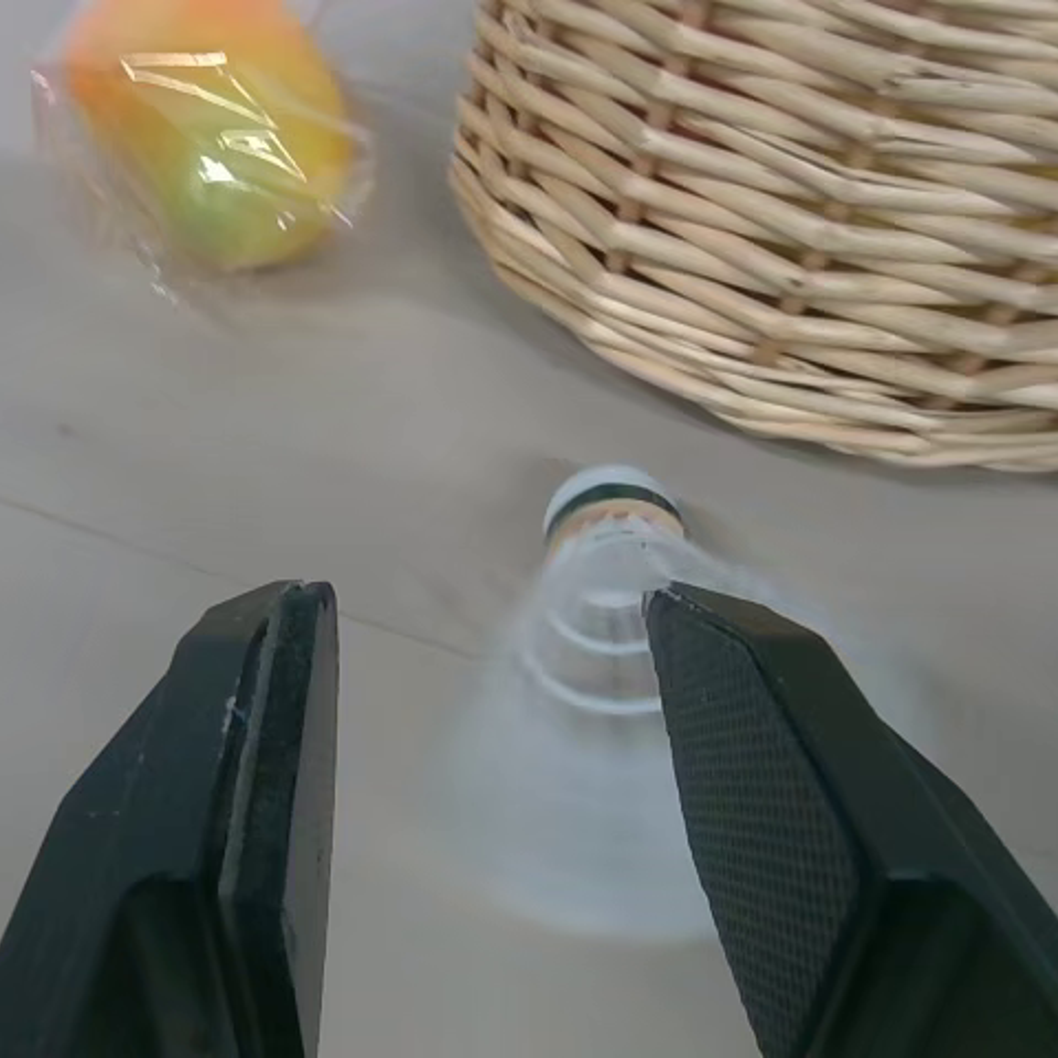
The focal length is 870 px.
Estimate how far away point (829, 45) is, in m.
0.145
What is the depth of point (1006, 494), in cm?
18.9
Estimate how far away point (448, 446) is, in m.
0.194
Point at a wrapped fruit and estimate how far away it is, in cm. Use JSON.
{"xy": [214, 120], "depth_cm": 20.5}
